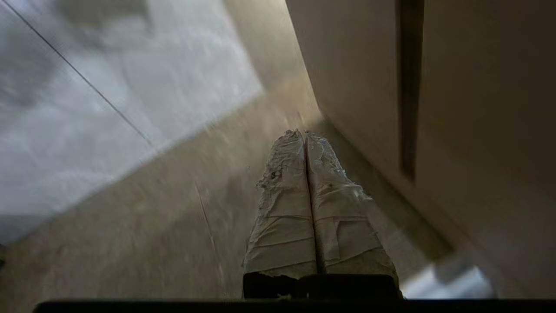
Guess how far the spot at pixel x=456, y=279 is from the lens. Roughly 37.2 centimetres.
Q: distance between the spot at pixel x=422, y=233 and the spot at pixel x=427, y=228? ~1.0 centimetres
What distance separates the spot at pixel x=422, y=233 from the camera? Maybe 41.6 centimetres.
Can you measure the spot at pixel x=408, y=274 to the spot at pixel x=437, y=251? Somewhere around 5.3 centimetres.
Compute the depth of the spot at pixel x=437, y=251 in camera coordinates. Roughly 39.7 centimetres from the viewpoint.
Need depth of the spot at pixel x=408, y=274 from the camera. I'd estimate 39.6 centimetres.
